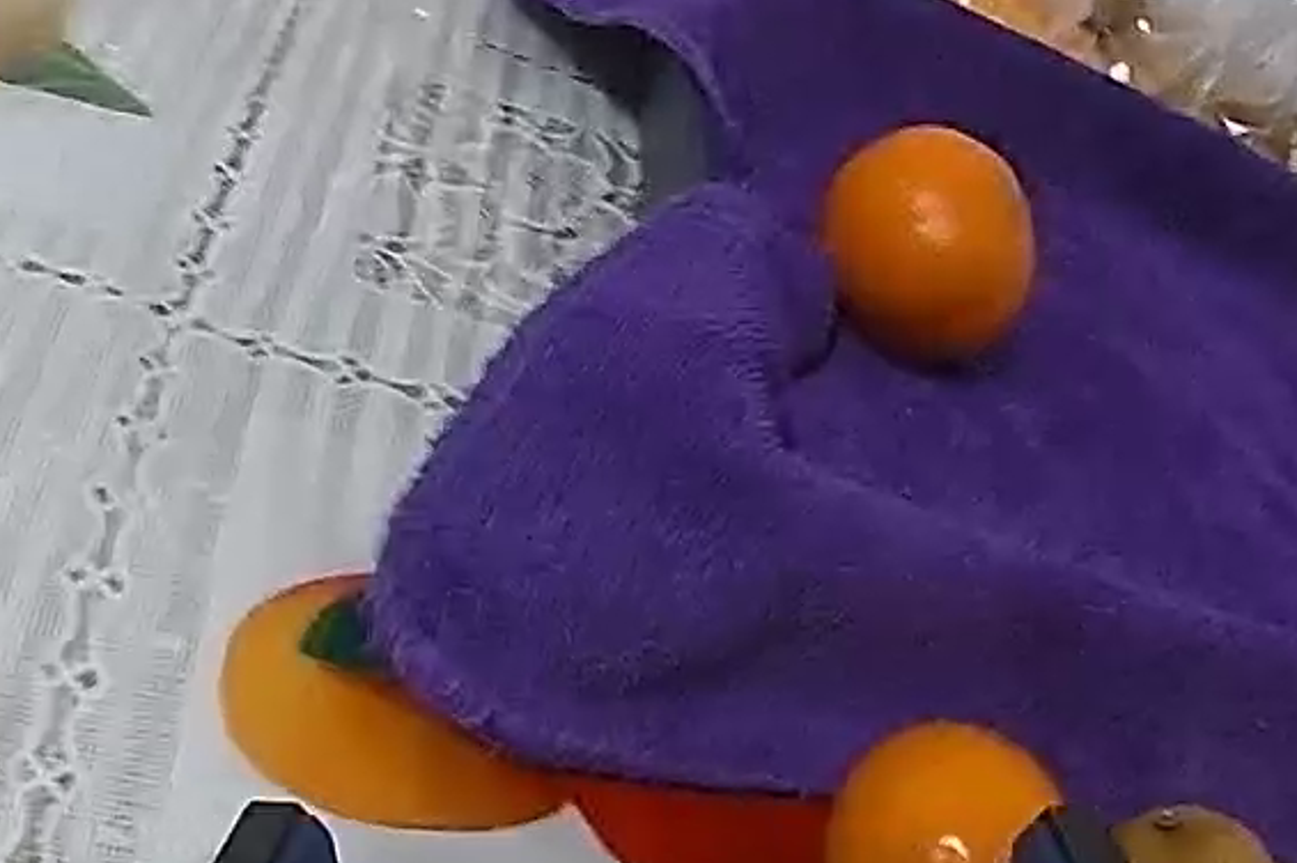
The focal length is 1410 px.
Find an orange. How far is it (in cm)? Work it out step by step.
Location: (923, 230)
Opposite edges: (893, 131), (971, 357)
Apparent size = sqrt((971 - 893)^2 + (357 - 131)^2) = 239 px
Actual size ≈ 4.4 cm
Depth = focal length * actual size / apparent size = 1410 * 4.4 / 239 = 26.0 cm
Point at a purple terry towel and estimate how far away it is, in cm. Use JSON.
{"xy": [1204, 540], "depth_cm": 26.8}
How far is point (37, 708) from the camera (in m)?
0.145
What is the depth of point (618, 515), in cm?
17.1
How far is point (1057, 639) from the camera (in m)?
0.181
